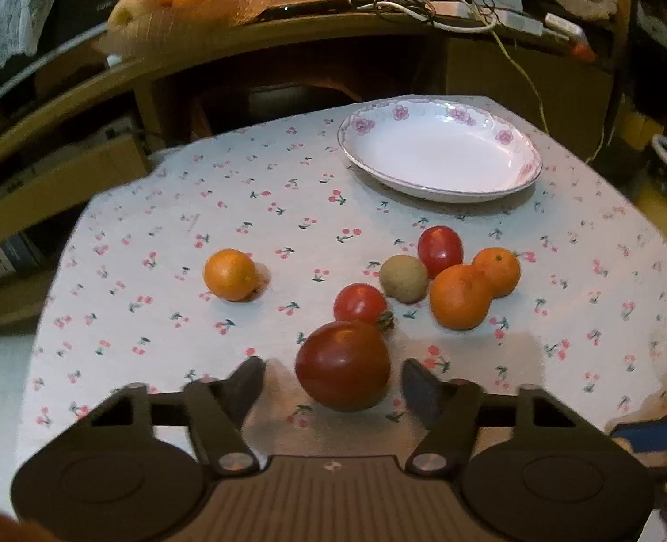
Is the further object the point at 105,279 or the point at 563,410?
the point at 105,279

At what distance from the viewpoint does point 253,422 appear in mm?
146

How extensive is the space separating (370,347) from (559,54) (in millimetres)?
617

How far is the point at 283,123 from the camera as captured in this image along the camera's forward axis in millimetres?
374

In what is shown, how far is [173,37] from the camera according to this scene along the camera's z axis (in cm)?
25.5

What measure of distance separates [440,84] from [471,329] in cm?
40.5

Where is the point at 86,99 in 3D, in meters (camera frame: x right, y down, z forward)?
(-0.269, -0.193, 0.248)

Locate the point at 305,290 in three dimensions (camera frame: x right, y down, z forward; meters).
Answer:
(-0.017, 0.012, 0.202)

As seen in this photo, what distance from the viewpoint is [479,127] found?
0.977 ft

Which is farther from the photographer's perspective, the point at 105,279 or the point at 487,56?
the point at 487,56

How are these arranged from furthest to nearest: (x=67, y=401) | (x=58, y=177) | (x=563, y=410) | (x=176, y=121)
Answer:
(x=176, y=121), (x=58, y=177), (x=67, y=401), (x=563, y=410)

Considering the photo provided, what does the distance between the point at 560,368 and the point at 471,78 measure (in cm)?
43.2

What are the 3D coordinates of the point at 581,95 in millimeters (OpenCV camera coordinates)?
(474, -345, 428)

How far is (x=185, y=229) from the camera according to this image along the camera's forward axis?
9.91 inches

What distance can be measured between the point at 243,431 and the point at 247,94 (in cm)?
43.3

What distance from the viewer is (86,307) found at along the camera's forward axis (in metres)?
0.201

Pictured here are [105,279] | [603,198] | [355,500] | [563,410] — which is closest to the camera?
[355,500]

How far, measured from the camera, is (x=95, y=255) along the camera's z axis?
24.0cm

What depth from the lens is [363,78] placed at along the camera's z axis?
1.468 ft

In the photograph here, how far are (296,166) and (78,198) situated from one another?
0.939 feet

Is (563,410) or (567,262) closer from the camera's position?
(563,410)

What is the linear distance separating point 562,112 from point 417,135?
0.396 metres

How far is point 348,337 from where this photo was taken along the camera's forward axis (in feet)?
0.447
